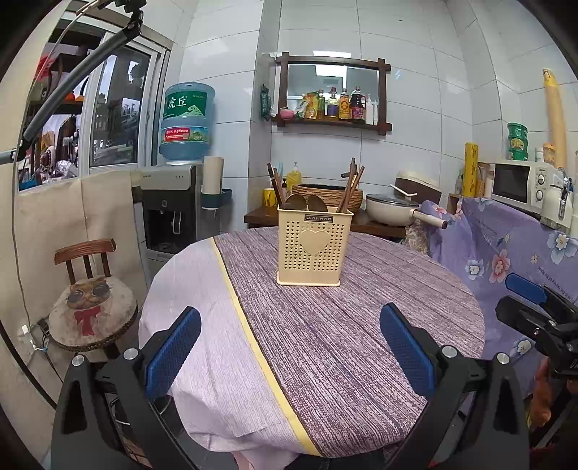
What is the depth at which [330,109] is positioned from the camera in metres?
1.17

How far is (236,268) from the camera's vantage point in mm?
500

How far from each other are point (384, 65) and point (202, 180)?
4.509ft

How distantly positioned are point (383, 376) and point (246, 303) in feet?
0.83

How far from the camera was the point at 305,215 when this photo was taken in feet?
1.31

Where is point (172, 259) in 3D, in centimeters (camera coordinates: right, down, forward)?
(-30.2, 4.4, 51.5)

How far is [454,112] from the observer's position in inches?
41.29

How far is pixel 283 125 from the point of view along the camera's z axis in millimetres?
1317

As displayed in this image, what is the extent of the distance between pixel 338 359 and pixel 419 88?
66.31 inches

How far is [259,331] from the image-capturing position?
1.017 ft

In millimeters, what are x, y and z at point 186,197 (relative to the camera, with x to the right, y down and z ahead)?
(-437, -193, 854)

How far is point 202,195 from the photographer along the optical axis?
90.8cm

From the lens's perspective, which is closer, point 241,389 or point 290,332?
point 241,389

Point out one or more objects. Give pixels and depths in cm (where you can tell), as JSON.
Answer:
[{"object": "water dispenser", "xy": [170, 210]}, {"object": "cream perforated utensil caddy", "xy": [313, 250], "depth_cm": 42.2}, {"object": "small wooden chair", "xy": [90, 289]}, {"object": "round table", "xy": [361, 325], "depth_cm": 32.8}, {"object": "purple striped cloth", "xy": [325, 344], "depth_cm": 29.0}]

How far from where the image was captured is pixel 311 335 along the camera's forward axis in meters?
0.31

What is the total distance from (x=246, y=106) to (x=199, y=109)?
0.25 metres

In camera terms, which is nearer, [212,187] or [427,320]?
[427,320]

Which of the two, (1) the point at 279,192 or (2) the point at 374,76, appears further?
(2) the point at 374,76
